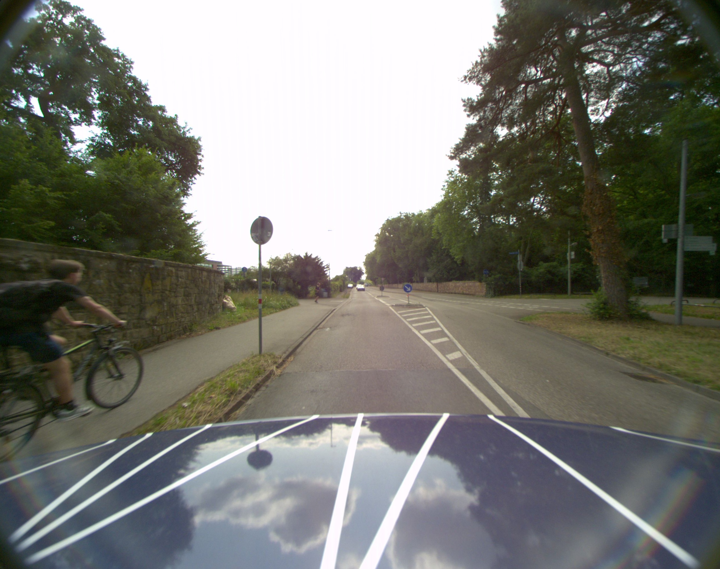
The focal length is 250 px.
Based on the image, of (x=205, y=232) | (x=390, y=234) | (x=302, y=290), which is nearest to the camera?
(x=205, y=232)

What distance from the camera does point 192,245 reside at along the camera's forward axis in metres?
14.3

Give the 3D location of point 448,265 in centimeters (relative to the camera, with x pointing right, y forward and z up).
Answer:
(1328, 3839, 328)

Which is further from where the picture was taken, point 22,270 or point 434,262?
point 434,262

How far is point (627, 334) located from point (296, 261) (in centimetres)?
2530

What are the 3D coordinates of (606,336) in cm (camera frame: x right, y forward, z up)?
(763, 788, -154)

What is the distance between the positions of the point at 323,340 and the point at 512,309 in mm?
14516

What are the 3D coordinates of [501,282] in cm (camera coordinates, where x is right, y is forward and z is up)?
(1351, 2439, 44)

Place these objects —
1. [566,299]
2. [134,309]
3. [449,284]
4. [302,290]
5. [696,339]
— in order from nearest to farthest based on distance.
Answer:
[134,309] → [696,339] → [566,299] → [302,290] → [449,284]

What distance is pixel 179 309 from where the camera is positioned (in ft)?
22.5

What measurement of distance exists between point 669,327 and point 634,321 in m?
0.87

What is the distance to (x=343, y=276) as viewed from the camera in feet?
189

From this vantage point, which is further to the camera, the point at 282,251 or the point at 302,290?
the point at 302,290

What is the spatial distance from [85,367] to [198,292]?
227 inches

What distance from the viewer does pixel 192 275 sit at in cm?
752

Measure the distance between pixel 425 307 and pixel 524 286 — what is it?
43.3ft

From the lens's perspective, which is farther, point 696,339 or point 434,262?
point 434,262

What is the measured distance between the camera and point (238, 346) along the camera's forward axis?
21.5 ft

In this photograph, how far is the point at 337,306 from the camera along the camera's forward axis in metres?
18.5

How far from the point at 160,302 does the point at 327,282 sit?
2427 cm

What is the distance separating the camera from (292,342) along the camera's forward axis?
724 cm

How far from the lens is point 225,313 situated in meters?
11.2

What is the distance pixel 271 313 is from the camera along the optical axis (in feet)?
42.1
